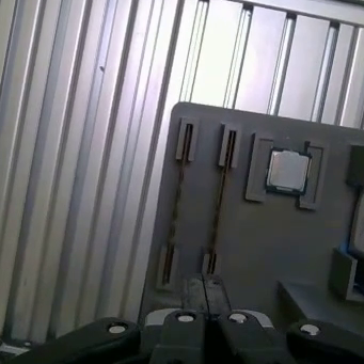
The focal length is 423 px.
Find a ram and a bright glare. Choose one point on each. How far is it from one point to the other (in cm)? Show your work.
Ram: pixel (217, 210), depth ≈ 36.4 cm
Bright glare: pixel (213, 45), depth ≈ 37.2 cm
Offset in the image plane ≈ 14.5 cm
Depth offset = 37.2 - 36.4 = 0.8 cm
Straight-line distance = √(offset in the image plane² + depth offset²) = √(14.5² + 0.8²) = 14.5 cm
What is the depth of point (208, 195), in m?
0.368
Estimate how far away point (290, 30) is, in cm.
37.3
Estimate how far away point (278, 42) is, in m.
0.372
